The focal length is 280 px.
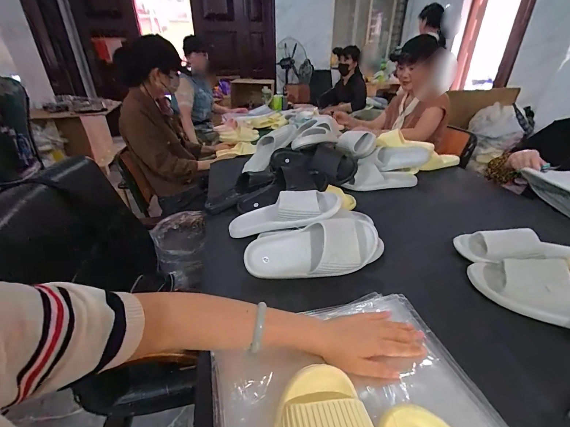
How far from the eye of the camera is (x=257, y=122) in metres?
2.30

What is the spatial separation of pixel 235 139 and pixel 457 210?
1345 millimetres

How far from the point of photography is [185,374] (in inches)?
29.80

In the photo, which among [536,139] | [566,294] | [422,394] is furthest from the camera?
[536,139]

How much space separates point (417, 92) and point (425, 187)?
1.00 meters

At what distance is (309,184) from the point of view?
81.7cm

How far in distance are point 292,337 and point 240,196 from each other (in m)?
0.52

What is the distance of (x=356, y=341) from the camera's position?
1.354 feet

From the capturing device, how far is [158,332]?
0.34 meters

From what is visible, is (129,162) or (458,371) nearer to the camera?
(458,371)

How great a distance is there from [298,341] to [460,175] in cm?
107.8

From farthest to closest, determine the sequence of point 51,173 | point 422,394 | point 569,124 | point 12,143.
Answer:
point 12,143, point 569,124, point 51,173, point 422,394

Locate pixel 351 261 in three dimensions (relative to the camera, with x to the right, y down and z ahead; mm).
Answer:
(131, 94, 554)

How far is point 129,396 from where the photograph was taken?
72.3 cm

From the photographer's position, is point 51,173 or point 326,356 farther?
point 51,173

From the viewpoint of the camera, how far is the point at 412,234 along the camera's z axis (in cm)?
88.5

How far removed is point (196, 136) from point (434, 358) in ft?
7.58

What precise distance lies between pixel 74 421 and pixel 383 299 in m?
1.28

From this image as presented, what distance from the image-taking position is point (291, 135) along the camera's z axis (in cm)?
99.7

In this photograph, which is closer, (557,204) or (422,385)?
(422,385)

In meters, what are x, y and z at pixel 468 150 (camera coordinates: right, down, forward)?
(1.136, -0.388, 1.749)

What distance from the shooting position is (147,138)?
1283mm

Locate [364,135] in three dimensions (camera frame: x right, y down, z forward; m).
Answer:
(0.303, -0.296, 1.070)
